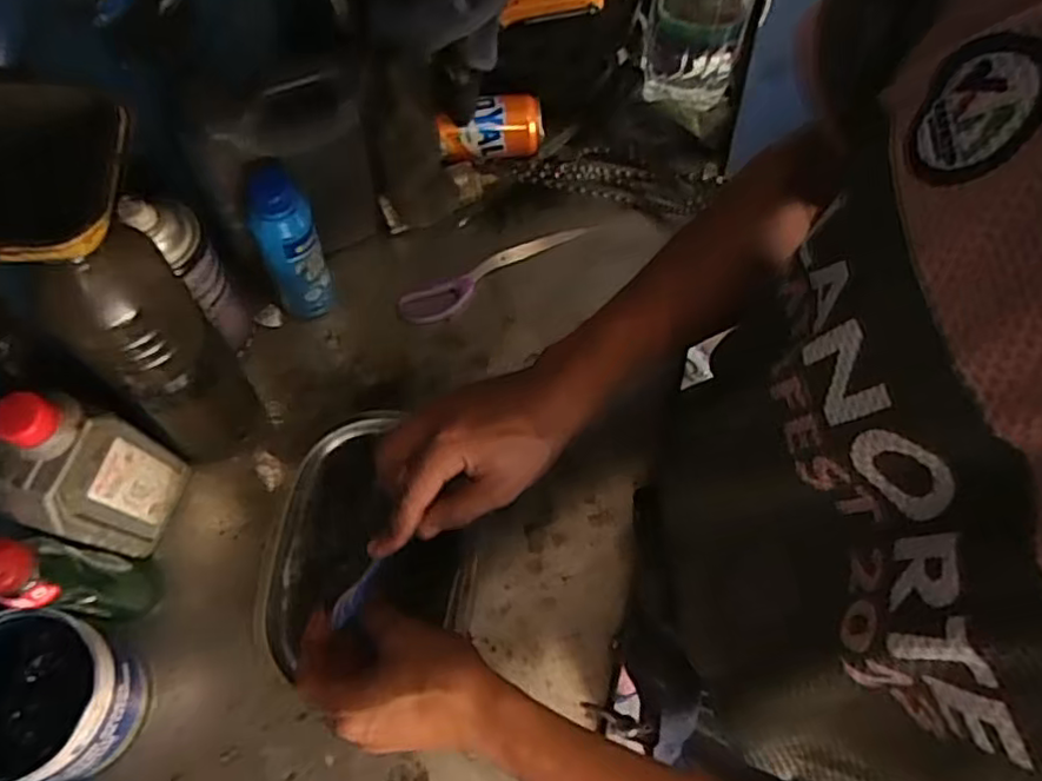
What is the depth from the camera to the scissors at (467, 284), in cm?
66.8
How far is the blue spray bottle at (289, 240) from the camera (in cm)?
58.8
